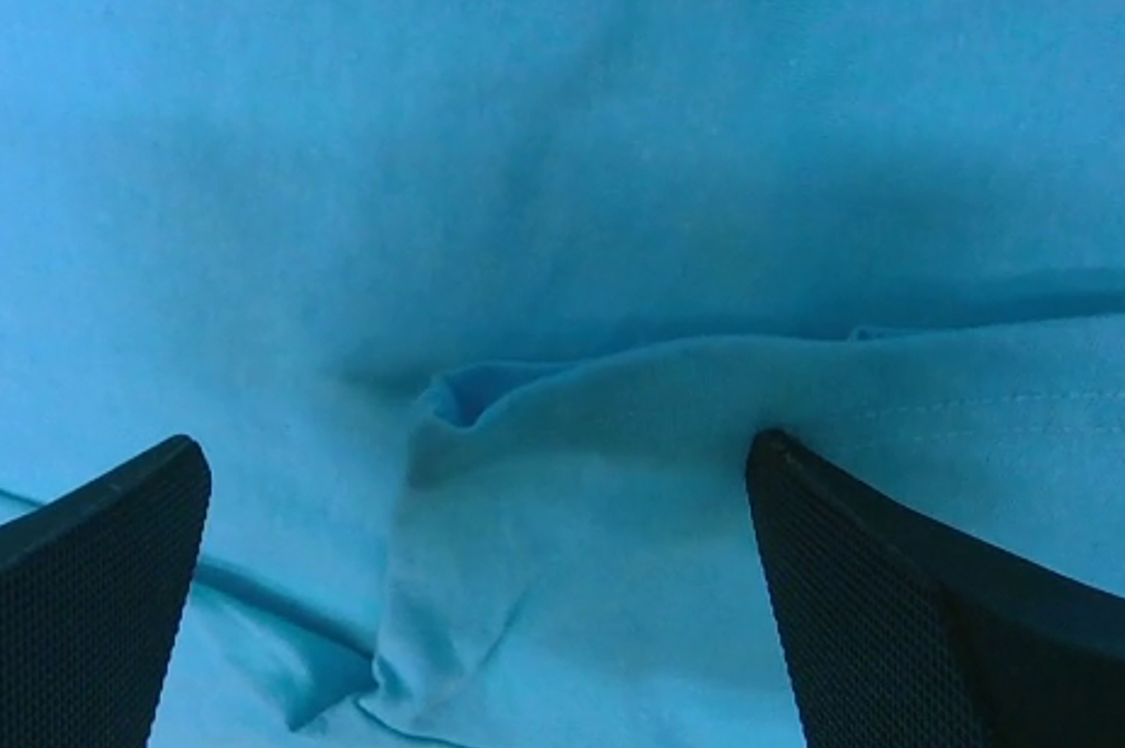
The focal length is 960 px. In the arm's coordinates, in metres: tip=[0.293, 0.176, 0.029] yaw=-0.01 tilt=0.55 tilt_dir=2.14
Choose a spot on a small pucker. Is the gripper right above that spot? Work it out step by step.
Small pucker: at (455, 399)
Going straight down, the gripper lands at: (496, 419)
Offset right in the picture ≈ -0.007 m
Offset up in the picture ≈ 0.002 m
Picture right, in the arm's axes = (cos(yaw), sin(yaw)) = (cos(-0.01), sin(-0.01)) = (1.000, -0.010)
Picture up, in the arm's axes = (-sin(yaw), cos(yaw)) = (0.010, 1.000)
Move = offset right × picture right + offset up × picture up = -0.007 × (1.000, -0.010) + 0.002 × (0.010, 1.000) = (-0.007, 0.002) m
Goal = tip + move = (0.293, 0.176) + (-0.007, 0.002) = (0.286, 0.178) m
Distance to move = √((-0.007)² + 0.002²) = 0.007 m
Lined up (within 0.02 m)? 0.007 < 0.02, so yes
